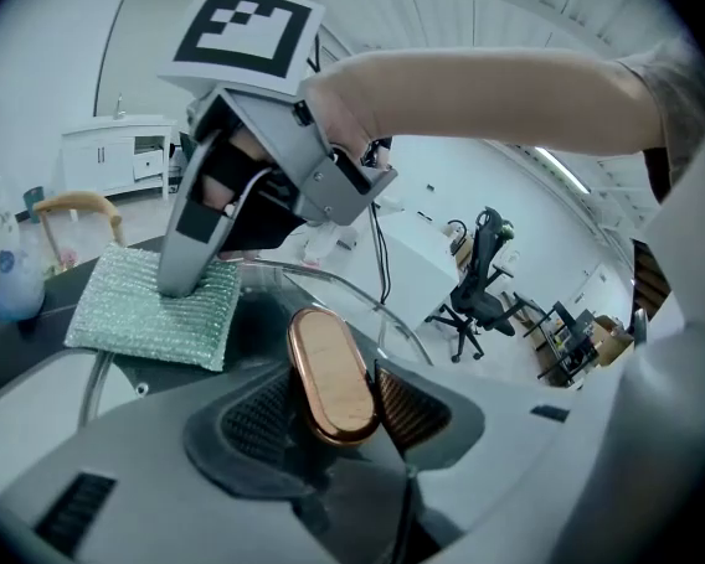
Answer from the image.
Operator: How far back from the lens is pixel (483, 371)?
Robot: roughly 156 cm
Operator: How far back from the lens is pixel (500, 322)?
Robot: roughly 126 cm
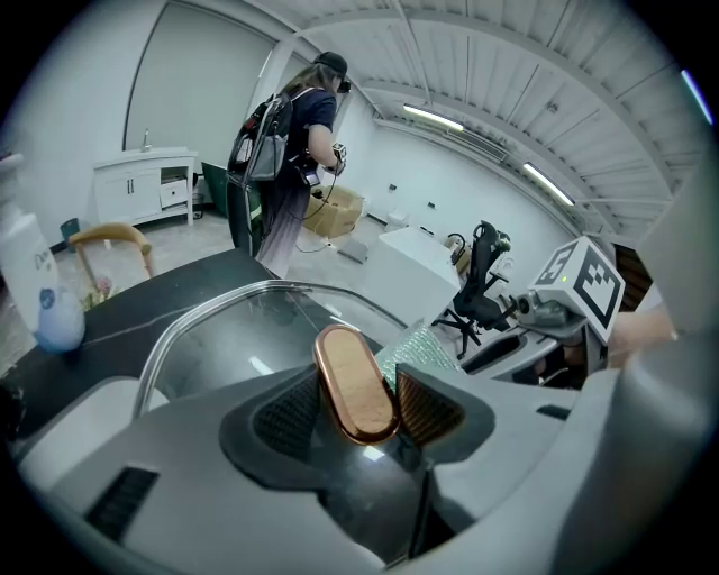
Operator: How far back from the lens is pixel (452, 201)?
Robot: roughly 370 cm
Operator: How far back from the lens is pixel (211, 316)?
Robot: roughly 14 cm
